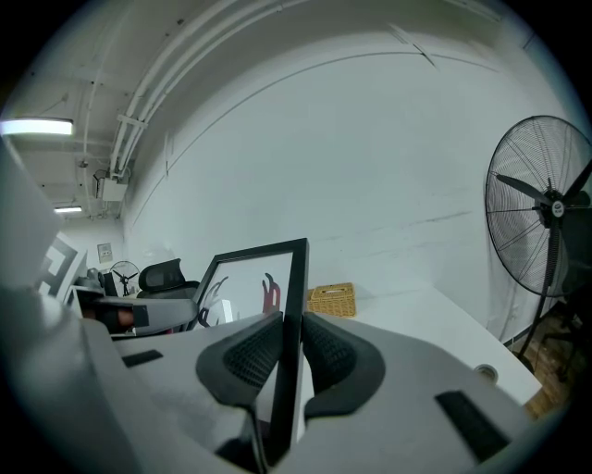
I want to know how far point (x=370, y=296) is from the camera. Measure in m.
0.579m.
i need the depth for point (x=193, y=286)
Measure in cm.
64.6cm.
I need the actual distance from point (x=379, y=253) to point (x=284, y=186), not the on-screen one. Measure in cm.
54.2cm.
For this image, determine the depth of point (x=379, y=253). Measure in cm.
55.1cm.
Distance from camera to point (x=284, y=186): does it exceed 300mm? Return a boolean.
True
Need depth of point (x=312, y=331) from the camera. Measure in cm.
9.3cm.
